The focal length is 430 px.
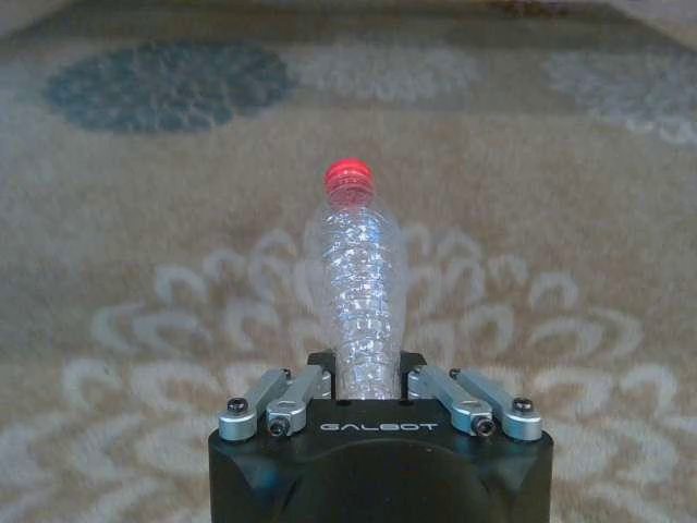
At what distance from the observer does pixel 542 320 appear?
33.2 cm

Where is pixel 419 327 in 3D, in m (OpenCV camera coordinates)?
(0.058, 0.048, 0.325)

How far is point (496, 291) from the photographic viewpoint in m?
0.353

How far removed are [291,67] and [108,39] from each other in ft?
1.218

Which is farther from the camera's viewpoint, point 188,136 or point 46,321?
point 188,136

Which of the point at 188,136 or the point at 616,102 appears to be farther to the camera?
the point at 616,102

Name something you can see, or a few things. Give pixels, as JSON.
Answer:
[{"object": "clear plastic bottle", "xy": [356, 289]}]

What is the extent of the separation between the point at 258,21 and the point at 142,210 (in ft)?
2.187

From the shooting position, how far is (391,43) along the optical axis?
0.817 m

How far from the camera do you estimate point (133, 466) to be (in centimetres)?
24.5

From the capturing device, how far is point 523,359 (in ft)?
1.005

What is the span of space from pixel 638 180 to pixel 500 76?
315 millimetres

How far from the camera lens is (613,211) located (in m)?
0.439

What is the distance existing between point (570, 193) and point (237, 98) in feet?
1.502

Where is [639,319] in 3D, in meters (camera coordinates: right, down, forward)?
(0.235, 0.044, 0.335)

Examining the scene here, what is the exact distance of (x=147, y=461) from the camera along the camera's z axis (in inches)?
9.74

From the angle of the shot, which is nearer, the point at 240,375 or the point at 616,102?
the point at 240,375

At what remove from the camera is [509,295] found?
35.1cm
